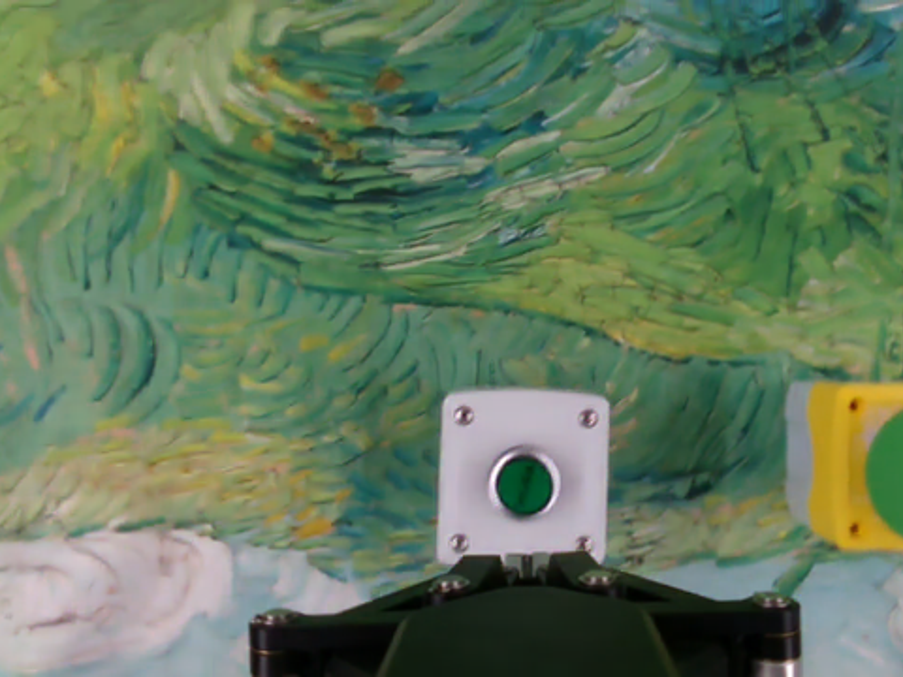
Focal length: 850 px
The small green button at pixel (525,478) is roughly 0.021 m across.
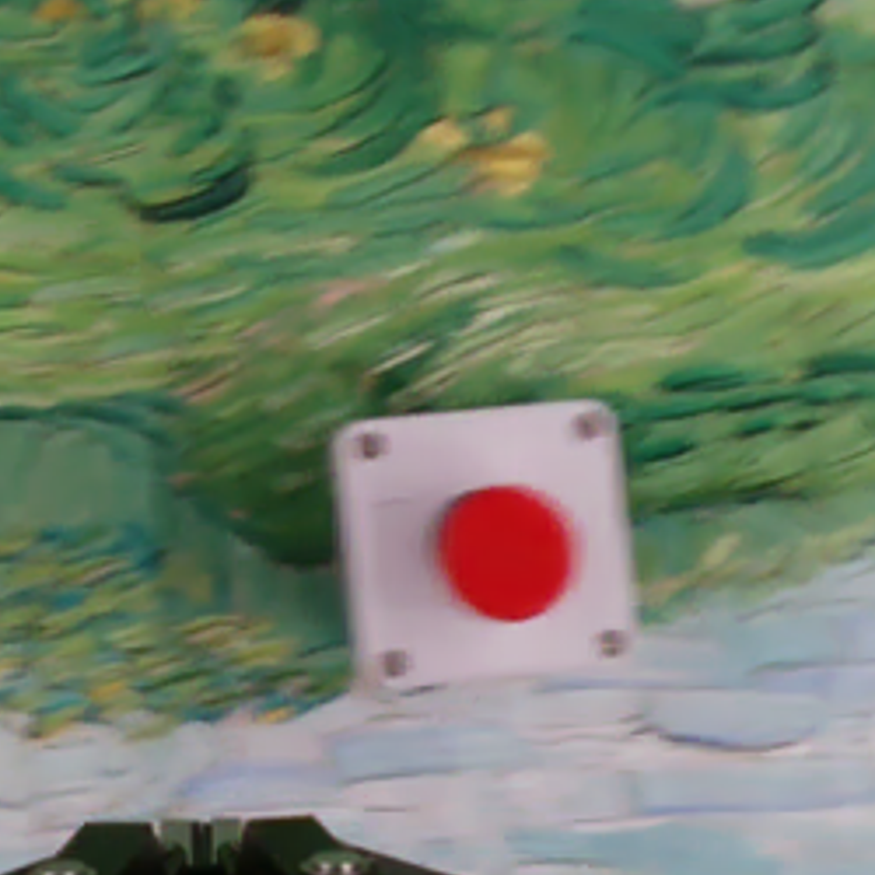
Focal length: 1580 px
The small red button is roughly 0.033 m across.
